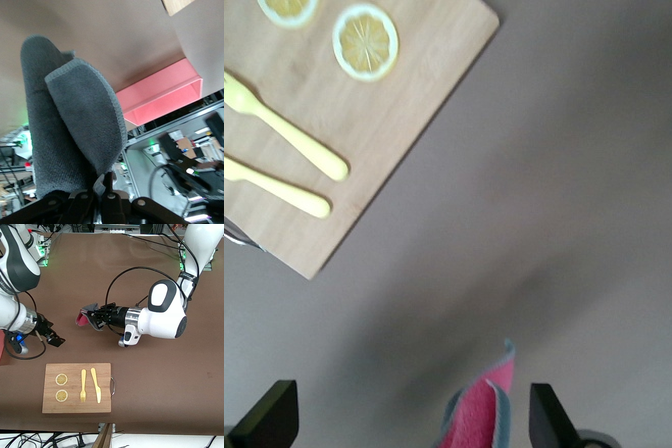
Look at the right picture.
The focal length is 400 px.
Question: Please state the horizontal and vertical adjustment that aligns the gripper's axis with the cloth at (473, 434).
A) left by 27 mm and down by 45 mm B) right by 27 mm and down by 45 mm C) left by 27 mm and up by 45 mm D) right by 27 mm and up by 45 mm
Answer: B

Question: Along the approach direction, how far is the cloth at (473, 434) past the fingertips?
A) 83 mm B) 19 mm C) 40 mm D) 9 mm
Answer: C

